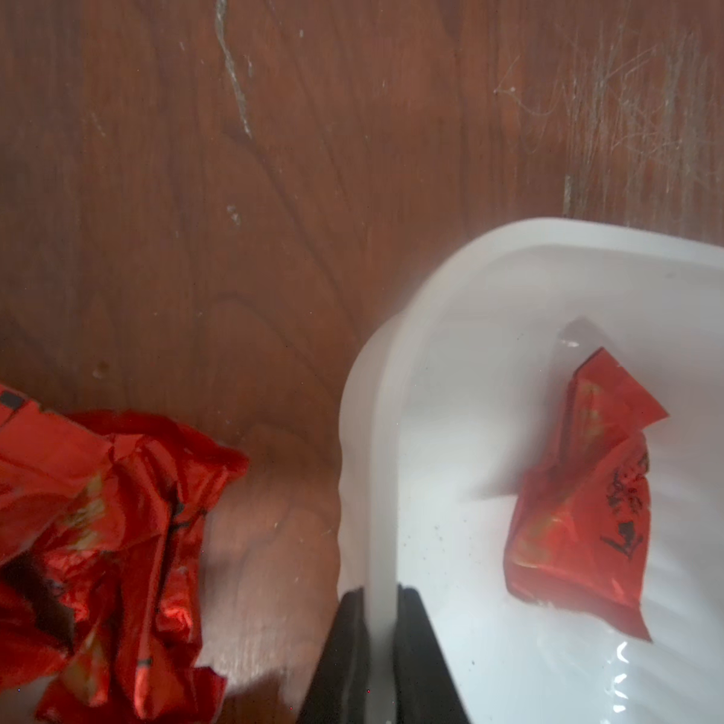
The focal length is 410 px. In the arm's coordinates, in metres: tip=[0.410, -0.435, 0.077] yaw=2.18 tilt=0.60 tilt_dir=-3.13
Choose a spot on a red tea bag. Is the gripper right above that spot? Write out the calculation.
Red tea bag: pixel (578, 534)
Where the gripper would land: (326, 523)
Gap right in the picture ≈ 0.095 m
Gap up in the picture ≈ -0.009 m
Picture right, in the arm's axes = (cos(yaw), sin(yaw)) = (cos(2.18), sin(2.18)) = (-0.572, 0.820)
Picture up, in the arm's axes = (-sin(yaw), cos(yaw)) = (-0.820, -0.572)
Move = gap right × picture right + gap up × picture up = 0.095 × (-0.572, 0.820) + (-0.009) × (-0.820, -0.572) = (-0.047, 0.083) m
Goal = tip + move = (0.410, -0.435) + (-0.047, 0.083) = (0.363, -0.352) m
Distance to move = √((-0.047)² + 0.083²) = 0.095 m
Lined up (within 0.02 m)? 0.095 ≥ 0.02, so no
